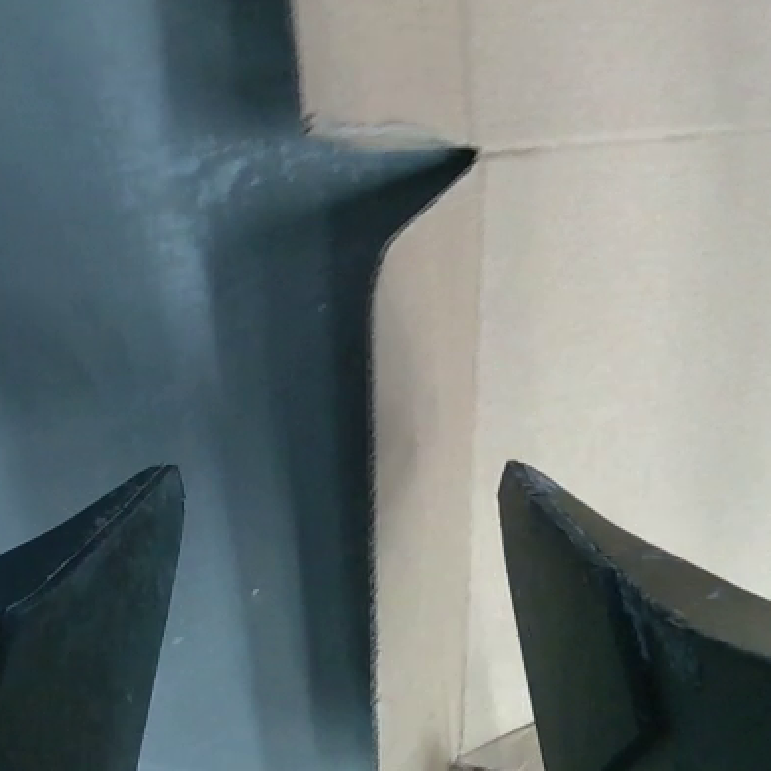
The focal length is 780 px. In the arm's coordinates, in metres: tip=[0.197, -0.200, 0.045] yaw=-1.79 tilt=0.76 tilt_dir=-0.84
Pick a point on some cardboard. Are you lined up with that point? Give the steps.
Cardboard: pixel (675, 299)
Where the gripper would land if lowered straight down: (272, 437)
Gap right in the picture ≈ 0.127 m
Gap up in the picture ≈ 0.021 m
Picture right, in the arm's axes = (cos(yaw), sin(yaw)) = (cos(-1.79), sin(-1.79)) = (-0.217, -0.976)
Picture up, in the arm's axes = (-sin(yaw), cos(yaw)) = (0.976, -0.217)
Move = gap right * picture right + gap up * picture up = 0.127 * (-0.217, -0.976) + 0.021 * (0.976, -0.217) = (-0.007, -0.129) m
Goal = tip + move = (0.197, -0.200) + (-0.007, -0.129) = (0.190, -0.329) m
Length of the move = sqrt((-0.007)^2 + (-0.129)^2) = 0.129 m
Lined up (within 0.02 m)? 0.129 >= 0.02, so no
